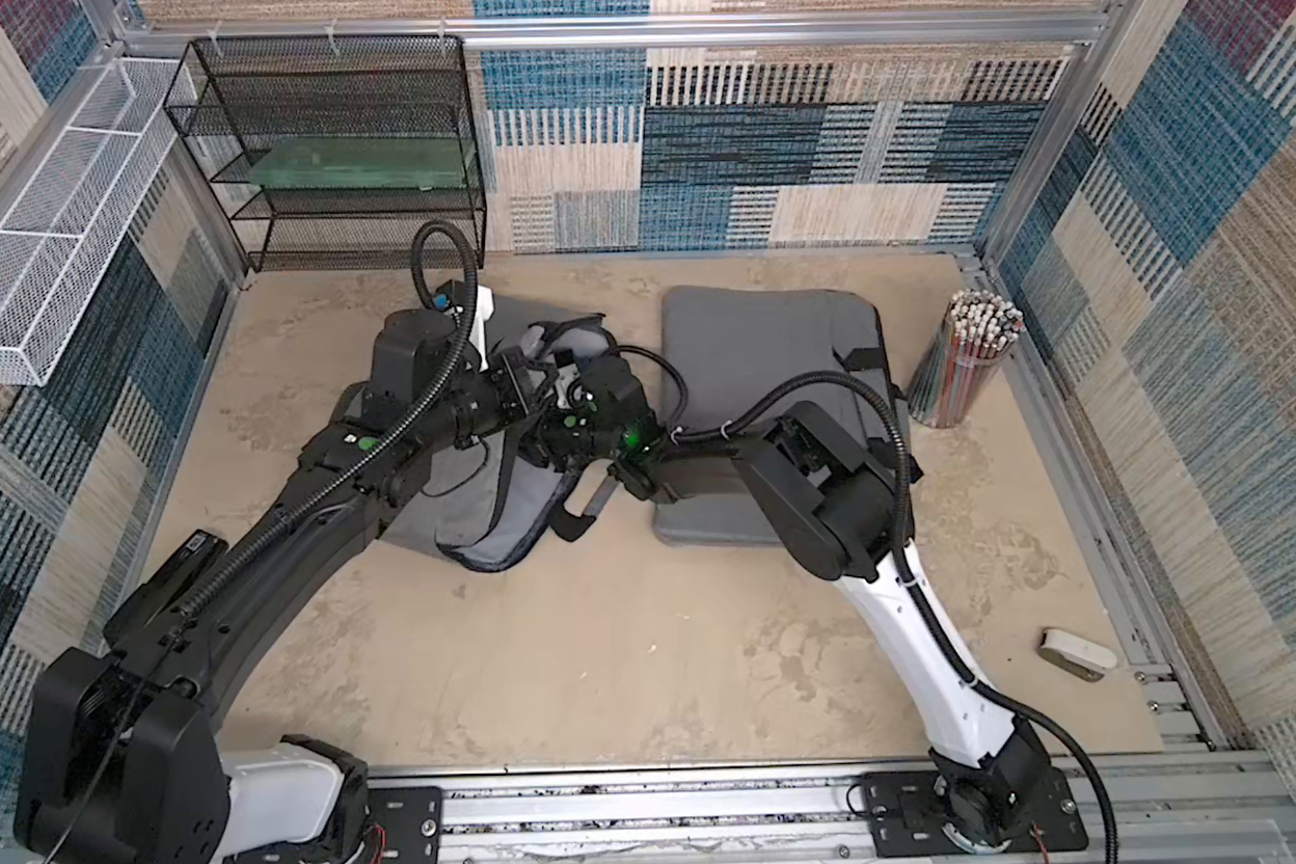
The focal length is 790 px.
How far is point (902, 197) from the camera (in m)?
1.21
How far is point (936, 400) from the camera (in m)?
1.00
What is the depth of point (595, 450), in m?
0.92
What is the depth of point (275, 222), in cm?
117.4
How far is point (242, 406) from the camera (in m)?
1.07
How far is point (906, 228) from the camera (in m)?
1.25
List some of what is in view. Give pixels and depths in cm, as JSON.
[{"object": "cup of coloured pencils", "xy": [979, 328], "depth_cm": 89.9}, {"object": "black wire mesh shelf", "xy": [314, 144], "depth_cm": 103.3}, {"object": "green mat on shelf", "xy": [289, 163], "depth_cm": 100.4}]
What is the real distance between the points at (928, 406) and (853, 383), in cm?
46.9
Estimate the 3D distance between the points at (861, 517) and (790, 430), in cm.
9.5
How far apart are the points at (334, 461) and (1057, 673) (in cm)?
78.2
